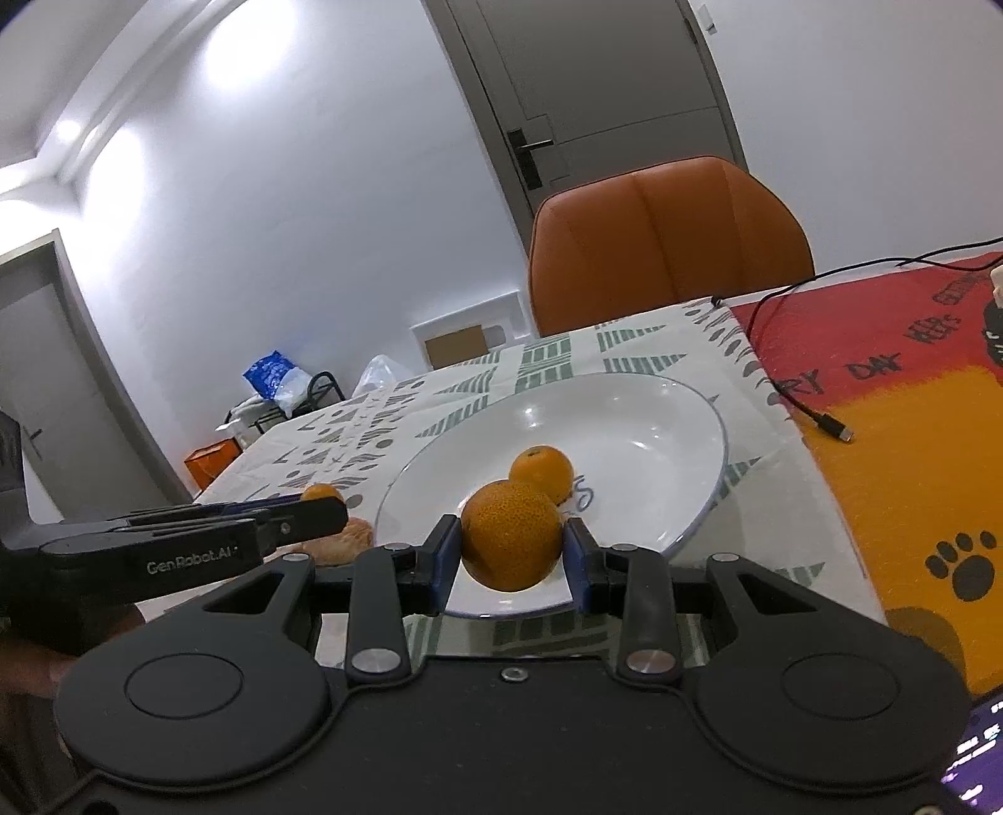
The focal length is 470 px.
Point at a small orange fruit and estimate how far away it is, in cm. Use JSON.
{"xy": [509, 525], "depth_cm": 12.5}
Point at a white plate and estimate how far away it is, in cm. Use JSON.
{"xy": [645, 445], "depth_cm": 28.3}
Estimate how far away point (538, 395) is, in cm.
34.3
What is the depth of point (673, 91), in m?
1.289
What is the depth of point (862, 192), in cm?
77.1
